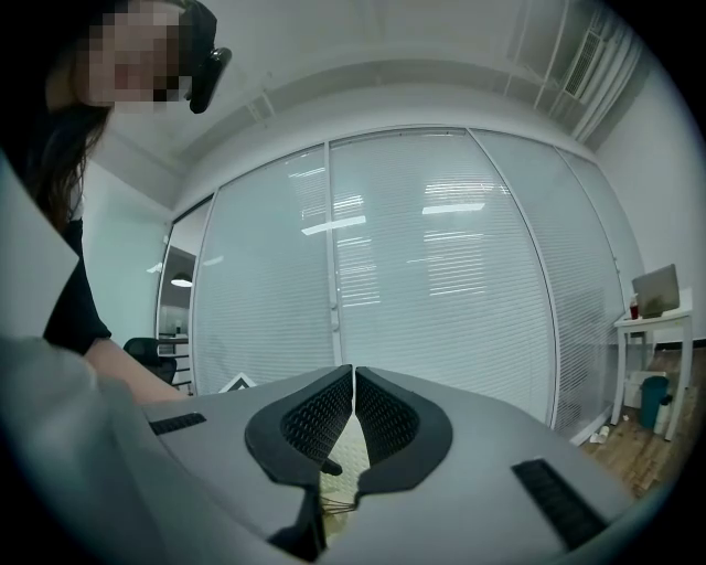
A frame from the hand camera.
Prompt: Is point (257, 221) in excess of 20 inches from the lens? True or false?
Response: true

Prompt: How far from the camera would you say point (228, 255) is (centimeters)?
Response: around 92.4 centimeters

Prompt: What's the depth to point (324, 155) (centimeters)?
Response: around 97.0 centimeters

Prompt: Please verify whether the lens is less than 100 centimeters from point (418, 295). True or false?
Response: true

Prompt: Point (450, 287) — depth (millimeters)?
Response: around 670 millimeters

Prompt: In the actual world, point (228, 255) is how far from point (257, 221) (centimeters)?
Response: around 29.1 centimeters

